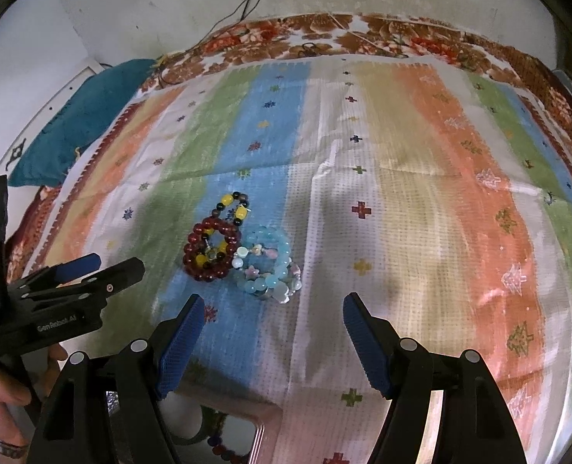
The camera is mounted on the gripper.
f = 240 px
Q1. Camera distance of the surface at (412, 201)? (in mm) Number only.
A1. 223

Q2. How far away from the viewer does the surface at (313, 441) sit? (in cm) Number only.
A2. 13.0

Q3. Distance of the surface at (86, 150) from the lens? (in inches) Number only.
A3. 19.3

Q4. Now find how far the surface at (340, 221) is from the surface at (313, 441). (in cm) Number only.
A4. 20.1

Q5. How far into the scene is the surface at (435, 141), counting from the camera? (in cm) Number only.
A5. 26.3

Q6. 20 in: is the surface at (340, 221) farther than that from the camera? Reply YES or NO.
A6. NO

